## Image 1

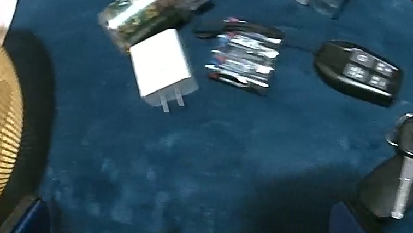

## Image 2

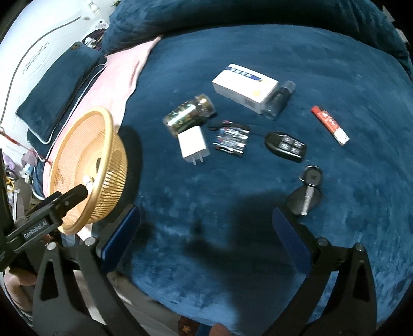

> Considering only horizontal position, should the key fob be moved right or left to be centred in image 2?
left
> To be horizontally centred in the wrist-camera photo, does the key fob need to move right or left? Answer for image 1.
left
